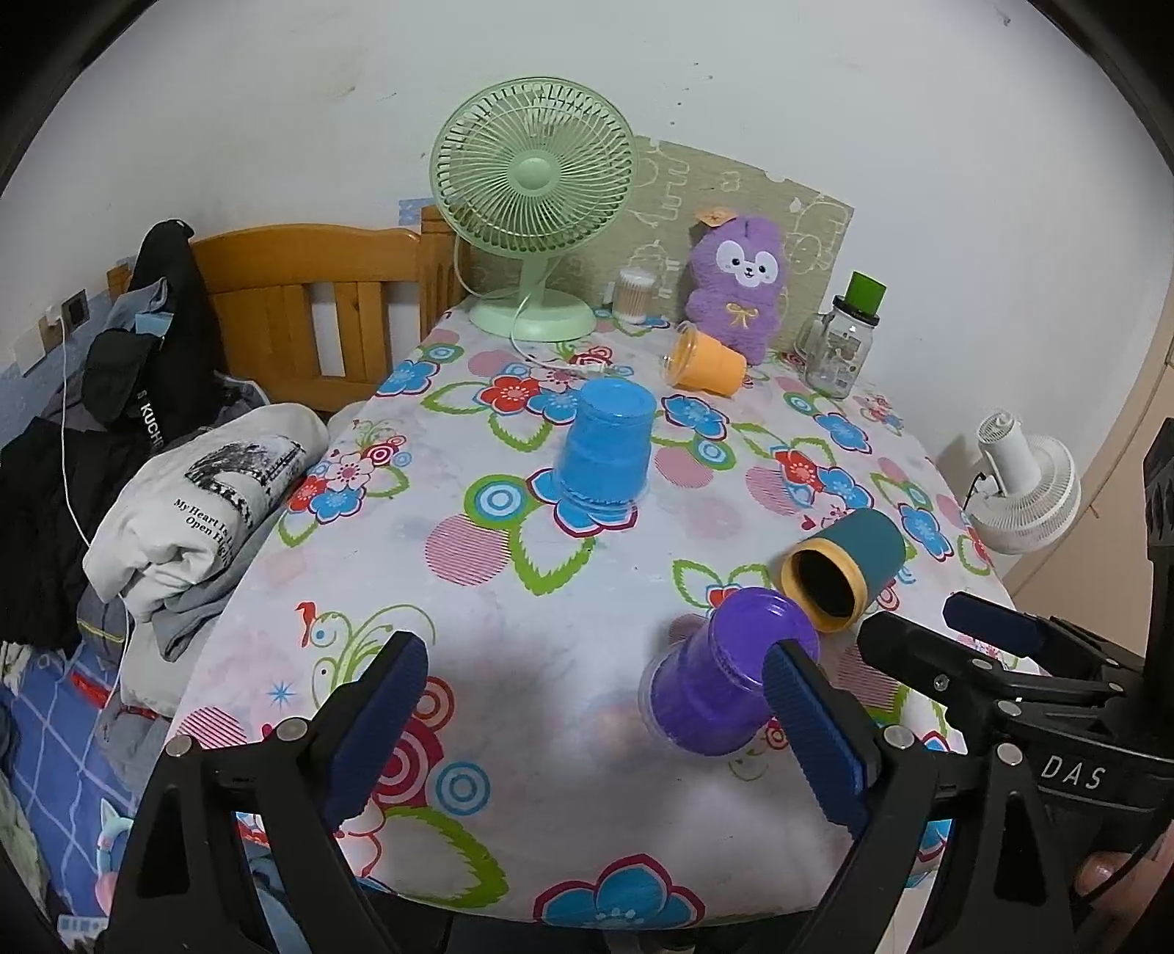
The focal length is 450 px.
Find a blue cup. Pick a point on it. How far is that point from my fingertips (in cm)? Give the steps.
Where the fingertips would meet: pixel (589, 629), depth ≈ 13.1 cm
Blue cup: pixel (601, 472), depth ≈ 31.2 cm
Ahead = object depth - fingertip depth = 31.2 - 13.1 = 18.1 cm
Right of the fingertips ≈ 0.8 cm
Down from the fingertips ≈ -6.2 cm
Distance = √(ahead² + right² + down²) = √(18.1² + 0.8² + (-6.2)²) = 19.1 cm
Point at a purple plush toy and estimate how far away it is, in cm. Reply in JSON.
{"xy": [739, 276], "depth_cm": 52.7}
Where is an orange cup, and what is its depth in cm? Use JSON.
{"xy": [698, 362], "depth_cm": 45.7}
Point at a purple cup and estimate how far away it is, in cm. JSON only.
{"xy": [703, 693], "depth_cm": 18.5}
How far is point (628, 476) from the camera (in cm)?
31.8
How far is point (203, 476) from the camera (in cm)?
36.8
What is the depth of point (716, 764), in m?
0.210
